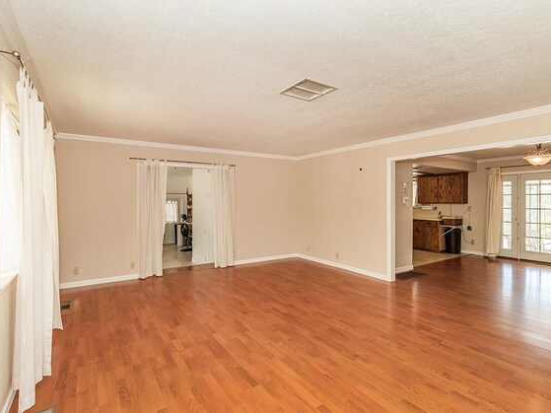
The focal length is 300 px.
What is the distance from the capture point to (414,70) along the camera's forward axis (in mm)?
2660

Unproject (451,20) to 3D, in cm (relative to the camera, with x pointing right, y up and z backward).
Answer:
(115, 121, -193)

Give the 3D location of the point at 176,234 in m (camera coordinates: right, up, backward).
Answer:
(-3.51, -0.98, -10.45)

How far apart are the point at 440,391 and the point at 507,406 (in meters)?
0.42

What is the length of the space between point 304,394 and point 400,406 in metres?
0.69

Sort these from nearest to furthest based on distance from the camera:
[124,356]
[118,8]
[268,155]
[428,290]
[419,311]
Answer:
[118,8], [124,356], [419,311], [428,290], [268,155]

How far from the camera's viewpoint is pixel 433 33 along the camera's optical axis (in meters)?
2.07

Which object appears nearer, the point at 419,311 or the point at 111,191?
the point at 419,311

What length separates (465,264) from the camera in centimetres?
697

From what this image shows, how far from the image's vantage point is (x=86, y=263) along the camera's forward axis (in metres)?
5.16

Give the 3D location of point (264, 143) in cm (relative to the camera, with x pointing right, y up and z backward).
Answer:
(-22, 126, -591)

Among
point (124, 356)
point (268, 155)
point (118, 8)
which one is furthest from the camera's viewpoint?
point (268, 155)

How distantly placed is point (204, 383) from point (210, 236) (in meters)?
4.65

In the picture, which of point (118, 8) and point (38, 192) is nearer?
point (118, 8)

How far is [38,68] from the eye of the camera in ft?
8.42

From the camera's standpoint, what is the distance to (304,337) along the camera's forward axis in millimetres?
3221

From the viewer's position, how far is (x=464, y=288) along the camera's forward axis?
199 inches

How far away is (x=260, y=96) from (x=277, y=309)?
9.05 ft

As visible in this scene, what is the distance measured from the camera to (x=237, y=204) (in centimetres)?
681

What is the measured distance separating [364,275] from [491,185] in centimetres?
473

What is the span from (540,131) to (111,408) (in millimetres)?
5305

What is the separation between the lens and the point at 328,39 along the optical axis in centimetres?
213

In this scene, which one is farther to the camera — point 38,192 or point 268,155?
point 268,155
